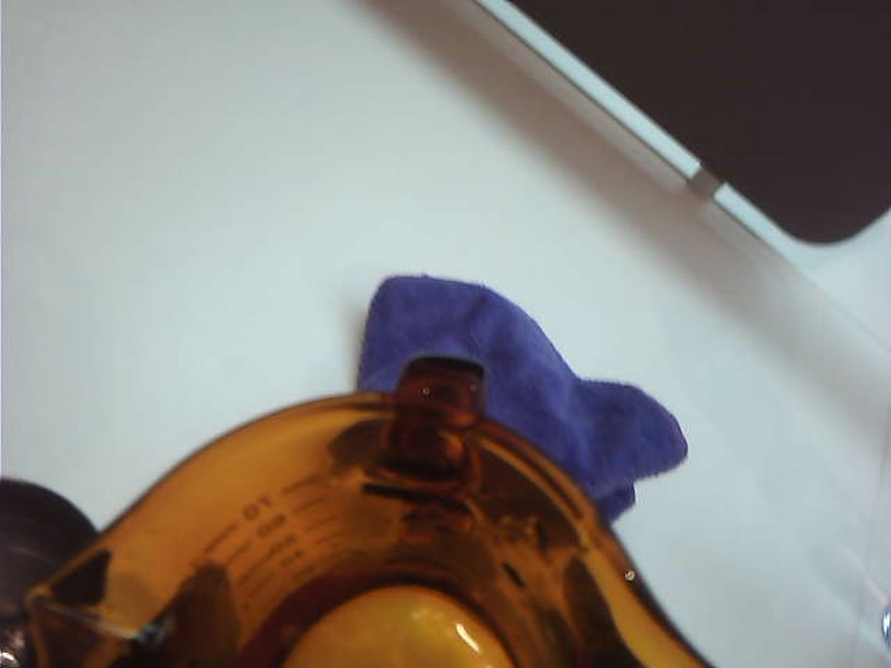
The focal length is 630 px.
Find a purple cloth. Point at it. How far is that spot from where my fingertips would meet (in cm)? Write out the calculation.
Where the fingertips would meet: at (394, 578), depth ≈ 9.6 cm
Purple cloth: at (607, 432), depth ≈ 27.4 cm
Ahead = object depth - fingertip depth = 27.4 - 9.6 = 17.8 cm
Right of the fingertips ≈ 7.6 cm
Down from the fingertips ≈ 0.6 cm
Total distance = √(ahead² + right² + down²) = √(17.8² + 7.6² + 0.6²) = 19.4 cm
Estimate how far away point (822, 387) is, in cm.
43.5
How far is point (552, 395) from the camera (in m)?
0.277
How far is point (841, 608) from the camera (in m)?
0.340
